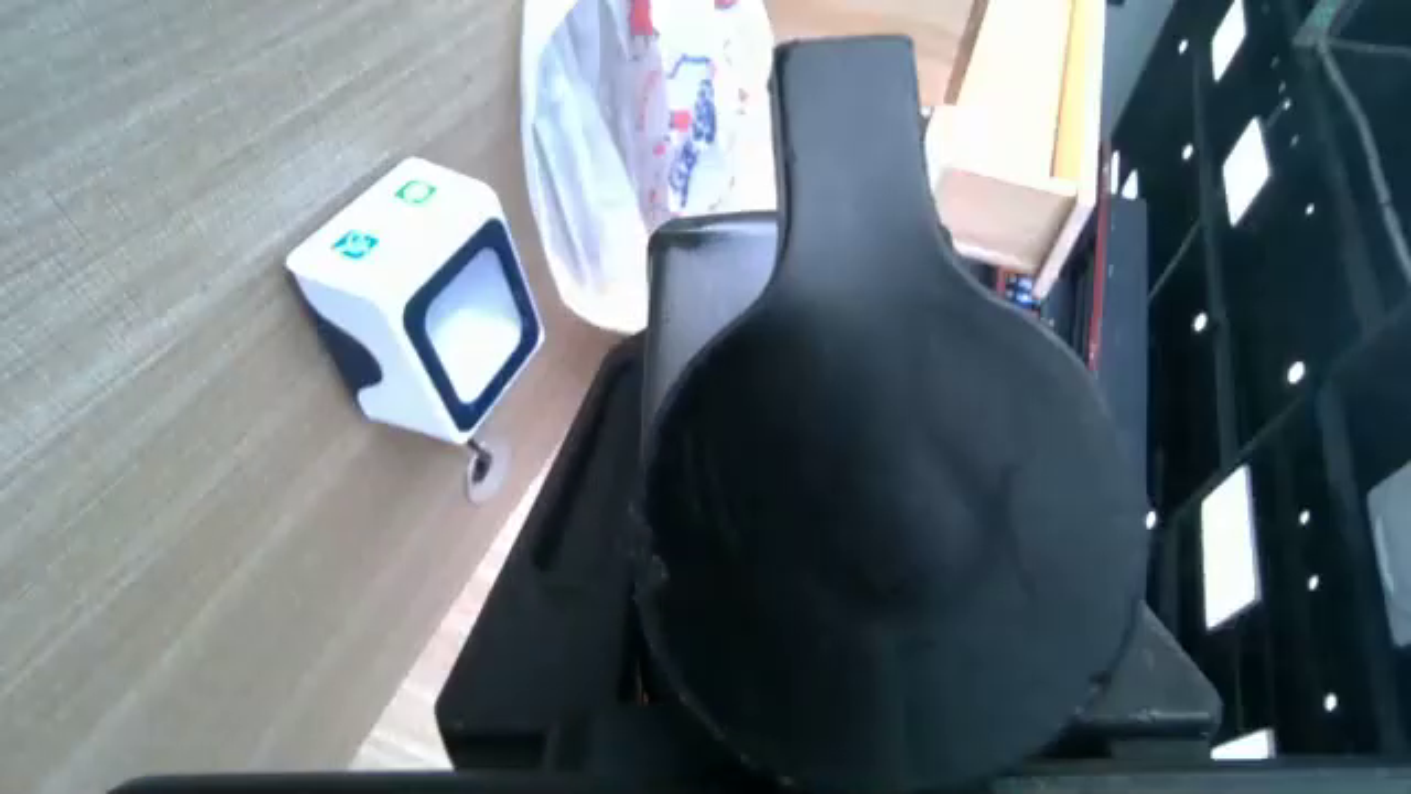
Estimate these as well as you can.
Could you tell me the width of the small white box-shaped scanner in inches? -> 4.1 in
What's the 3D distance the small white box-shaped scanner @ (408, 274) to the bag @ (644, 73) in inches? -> 13.0 in
